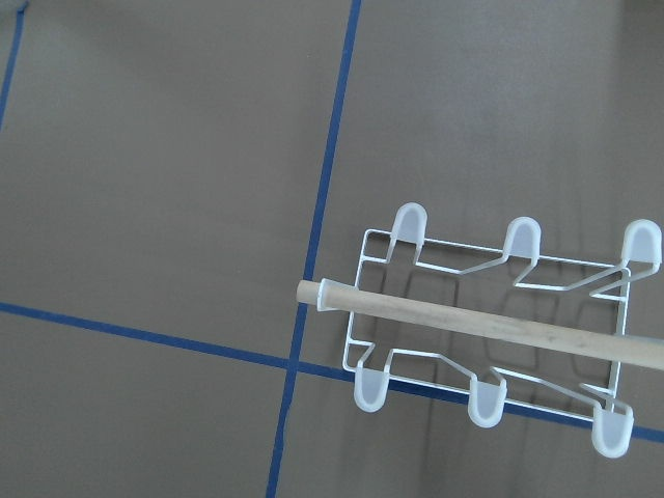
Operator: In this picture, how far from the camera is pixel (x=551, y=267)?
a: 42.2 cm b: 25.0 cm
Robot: a
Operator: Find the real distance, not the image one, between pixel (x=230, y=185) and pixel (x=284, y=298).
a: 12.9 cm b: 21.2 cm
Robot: a
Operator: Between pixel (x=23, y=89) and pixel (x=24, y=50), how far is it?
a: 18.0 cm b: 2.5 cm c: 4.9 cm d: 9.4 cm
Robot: c
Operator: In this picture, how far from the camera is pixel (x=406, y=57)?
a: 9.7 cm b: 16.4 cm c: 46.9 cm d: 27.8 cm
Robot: c
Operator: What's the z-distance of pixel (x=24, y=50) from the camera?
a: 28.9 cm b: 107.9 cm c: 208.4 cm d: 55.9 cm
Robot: d
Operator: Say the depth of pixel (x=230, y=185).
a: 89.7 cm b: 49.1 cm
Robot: b
